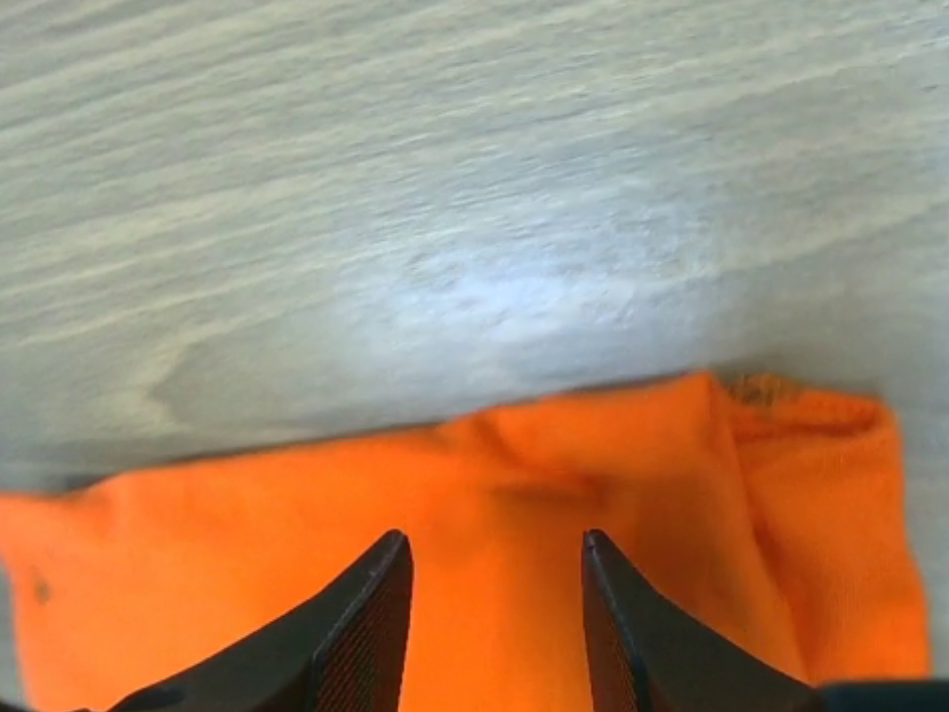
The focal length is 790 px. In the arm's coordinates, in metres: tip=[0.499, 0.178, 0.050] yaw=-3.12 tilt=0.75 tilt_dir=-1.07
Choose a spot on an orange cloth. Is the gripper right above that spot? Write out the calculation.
Orange cloth: at (752, 493)
Where the gripper would land: (548, 504)
Gap right in the picture ≈ 0.043 m
Gap up in the picture ≈ 0.007 m
Picture right, in the arm's axes = (cos(yaw), sin(yaw)) = (cos(-3.12), sin(-3.12)) = (-1.000, -0.022)
Picture up, in the arm's axes = (-sin(yaw), cos(yaw)) = (0.022, -1.000)
Move = gap right · picture right + gap up · picture up = 0.043 · (-1.000, -0.022) + 0.007 · (0.022, -1.000) = (-0.043, -0.008) m
Target = tip + move = (0.499, 0.178) + (-0.043, -0.008) = (0.456, 0.170) m
Distance to move = √((-0.043)² + (-0.008)²) = 0.044 m
Lined up (within 0.02 m)? 0.044 ≥ 0.02, so no
